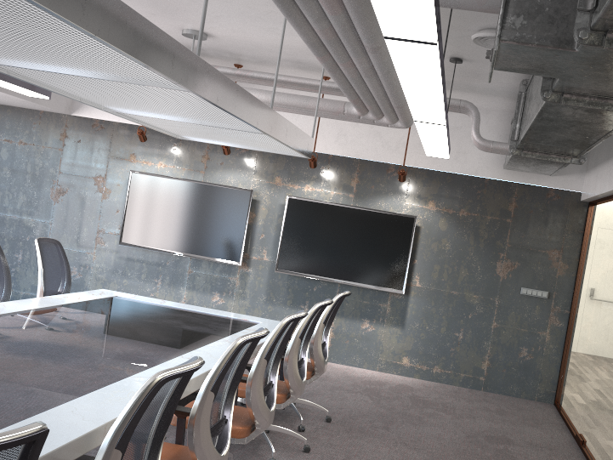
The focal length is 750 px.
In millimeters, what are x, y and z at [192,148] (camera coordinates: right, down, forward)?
(-1431, -1028, 9677)

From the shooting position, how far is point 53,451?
2.75m

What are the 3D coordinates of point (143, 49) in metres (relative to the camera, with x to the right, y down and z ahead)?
(-0.73, -0.81, 3.48)

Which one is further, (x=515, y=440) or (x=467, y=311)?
(x=467, y=311)

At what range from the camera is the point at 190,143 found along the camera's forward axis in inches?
381

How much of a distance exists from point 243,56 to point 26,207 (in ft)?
12.4

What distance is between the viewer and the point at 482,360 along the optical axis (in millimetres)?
8922

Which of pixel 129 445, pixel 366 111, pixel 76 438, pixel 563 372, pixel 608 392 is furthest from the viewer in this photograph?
pixel 563 372

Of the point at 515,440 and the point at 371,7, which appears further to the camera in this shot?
the point at 515,440

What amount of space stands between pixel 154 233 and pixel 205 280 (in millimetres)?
866

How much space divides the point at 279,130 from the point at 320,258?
3.39 m

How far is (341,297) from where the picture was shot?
6.21m

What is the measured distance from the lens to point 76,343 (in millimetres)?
4663

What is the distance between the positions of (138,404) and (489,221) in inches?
278

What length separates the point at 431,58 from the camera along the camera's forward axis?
3.09 meters

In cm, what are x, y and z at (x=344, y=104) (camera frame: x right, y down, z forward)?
(38, -124, 749)

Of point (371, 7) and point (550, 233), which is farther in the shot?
point (550, 233)

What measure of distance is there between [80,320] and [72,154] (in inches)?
198

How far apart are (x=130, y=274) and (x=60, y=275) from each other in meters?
2.82

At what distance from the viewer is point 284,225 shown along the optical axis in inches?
366

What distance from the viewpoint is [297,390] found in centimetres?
537

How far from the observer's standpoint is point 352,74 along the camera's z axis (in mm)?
5516

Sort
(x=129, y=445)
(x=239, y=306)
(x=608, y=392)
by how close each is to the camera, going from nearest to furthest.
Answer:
(x=129, y=445)
(x=608, y=392)
(x=239, y=306)
